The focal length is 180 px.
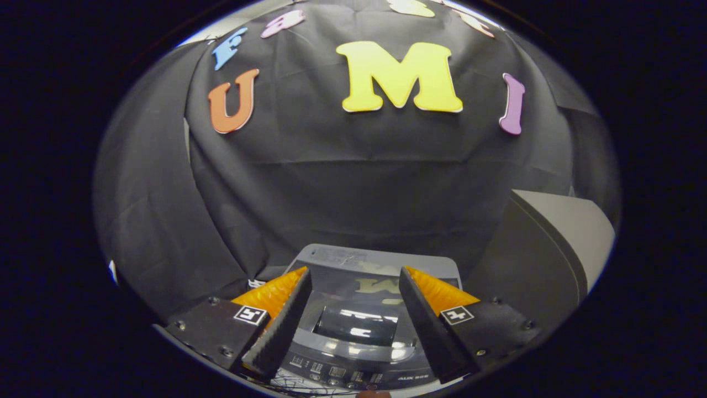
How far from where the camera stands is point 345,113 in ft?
1.575

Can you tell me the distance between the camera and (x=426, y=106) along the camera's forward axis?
0.431 metres

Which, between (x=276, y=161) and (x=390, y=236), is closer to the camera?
(x=276, y=161)

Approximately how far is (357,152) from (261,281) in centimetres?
101.1

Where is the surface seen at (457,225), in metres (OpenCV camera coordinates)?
(0.401, 0.110, 0.641)

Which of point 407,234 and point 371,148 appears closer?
point 371,148

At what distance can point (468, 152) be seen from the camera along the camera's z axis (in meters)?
0.486

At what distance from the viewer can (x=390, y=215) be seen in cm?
65.5

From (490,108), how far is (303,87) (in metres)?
0.628

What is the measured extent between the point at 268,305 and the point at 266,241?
899 mm

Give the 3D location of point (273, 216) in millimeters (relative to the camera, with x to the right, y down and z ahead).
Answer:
(-385, 80, 742)

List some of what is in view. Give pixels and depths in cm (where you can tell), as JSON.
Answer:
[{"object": "smooth grey slanted panel", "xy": [569, 232]}, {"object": "curved control panel", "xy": [353, 376]}, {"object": "small square black-and-white marker", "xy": [251, 315], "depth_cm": 6.0}, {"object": "grey top-loading washing machine", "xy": [353, 331]}]

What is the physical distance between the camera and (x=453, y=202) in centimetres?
59.2

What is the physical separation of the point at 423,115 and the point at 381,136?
154mm

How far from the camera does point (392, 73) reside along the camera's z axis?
1.271 feet

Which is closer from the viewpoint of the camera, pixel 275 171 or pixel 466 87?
pixel 466 87

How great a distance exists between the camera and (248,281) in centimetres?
87.3

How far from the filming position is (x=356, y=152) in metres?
0.544
